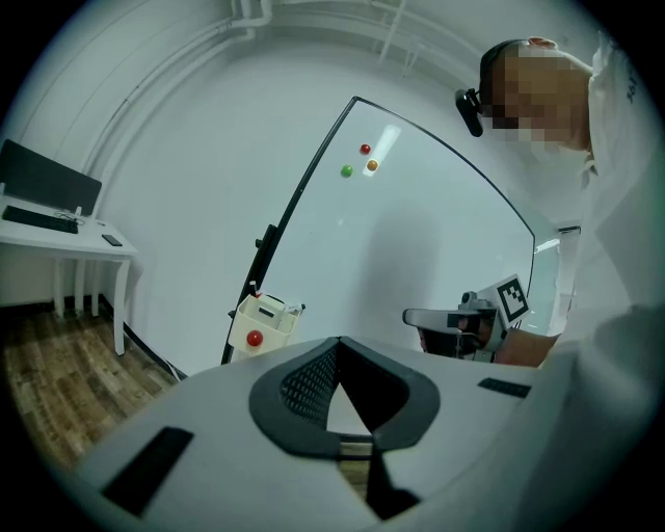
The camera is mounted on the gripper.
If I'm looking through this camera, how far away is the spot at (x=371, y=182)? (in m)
around 0.412 m
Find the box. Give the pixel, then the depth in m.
(x=264, y=320), 0.283 m
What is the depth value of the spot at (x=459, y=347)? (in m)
around 0.196 m
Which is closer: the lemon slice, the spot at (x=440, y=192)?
not in the image
